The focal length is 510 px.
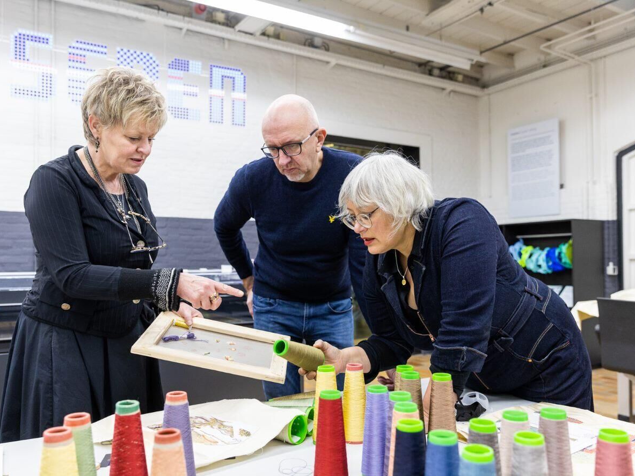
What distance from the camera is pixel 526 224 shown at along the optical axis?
261 inches

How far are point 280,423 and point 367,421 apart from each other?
1.12 feet

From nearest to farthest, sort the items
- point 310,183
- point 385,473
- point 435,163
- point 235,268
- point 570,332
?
point 385,473 < point 570,332 < point 310,183 < point 235,268 < point 435,163

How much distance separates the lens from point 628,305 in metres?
2.87

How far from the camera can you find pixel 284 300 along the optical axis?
6.89ft

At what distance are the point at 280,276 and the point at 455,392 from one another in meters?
0.96

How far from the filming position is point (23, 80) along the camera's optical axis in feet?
14.5

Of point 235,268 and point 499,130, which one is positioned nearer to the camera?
point 235,268

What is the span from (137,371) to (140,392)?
72 mm

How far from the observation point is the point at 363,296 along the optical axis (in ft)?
5.83

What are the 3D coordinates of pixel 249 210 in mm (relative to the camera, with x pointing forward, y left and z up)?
(2246, 297, 123)

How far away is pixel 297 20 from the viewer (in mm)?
4536

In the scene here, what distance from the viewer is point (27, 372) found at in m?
1.46

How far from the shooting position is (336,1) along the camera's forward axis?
5546mm

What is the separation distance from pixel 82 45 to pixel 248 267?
11.3 feet

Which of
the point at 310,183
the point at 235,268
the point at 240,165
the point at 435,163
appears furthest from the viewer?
the point at 435,163

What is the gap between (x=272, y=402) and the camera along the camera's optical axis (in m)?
1.53

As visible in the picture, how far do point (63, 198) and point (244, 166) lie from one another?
35.8 inches

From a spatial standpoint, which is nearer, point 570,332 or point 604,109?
point 570,332

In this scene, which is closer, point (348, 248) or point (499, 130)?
point (348, 248)

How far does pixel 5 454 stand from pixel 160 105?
1010 millimetres

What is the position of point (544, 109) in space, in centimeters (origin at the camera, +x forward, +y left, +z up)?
(674, -300, 170)

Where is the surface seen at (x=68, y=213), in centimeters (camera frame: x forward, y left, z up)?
(143, 69, 7)
